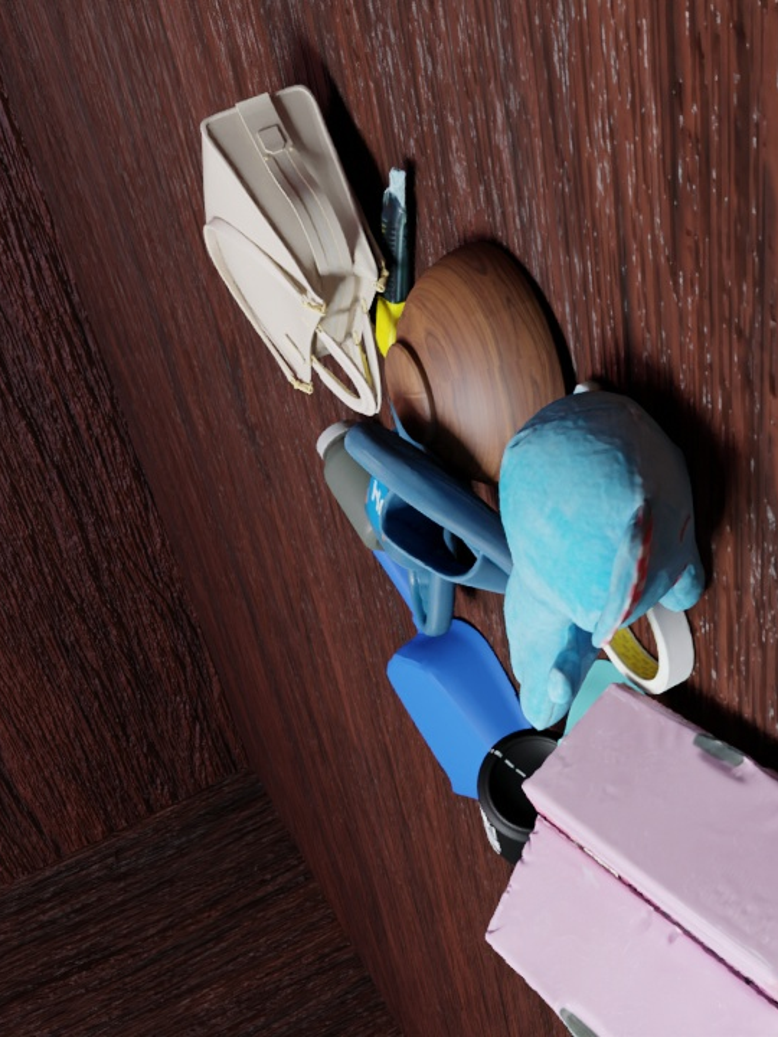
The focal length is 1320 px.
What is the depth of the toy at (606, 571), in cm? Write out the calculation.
Endpoints: (520, 428), (564, 717)
True size ≈ 14.7 cm
Size in pixels = √((564 − 520)² + (717 − 428)²) = 292 px
Depth = focal length × true size / size in pixels = 1320 × 14.7 / 292 = 66.5 cm
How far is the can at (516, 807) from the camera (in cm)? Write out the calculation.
Endpoints: (540, 731), (505, 862)
True size ≈ 9.8 cm
Size in pixels = √((540 − 505)² + (862 − 731)²) = 136 px
Depth = focal length × true size / size in pixels = 1320 × 9.8 / 136 = 95.1 cm
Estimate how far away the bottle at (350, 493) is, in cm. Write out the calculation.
Endpoints: (335, 423), (369, 549)
True size ≈ 10.7 cm
Size in pixels = √((369 − 335)² + (549 − 423)²) = 131 px
Depth = focal length × true size / size in pixels = 1320 × 10.7 / 131 = 107.8 cm
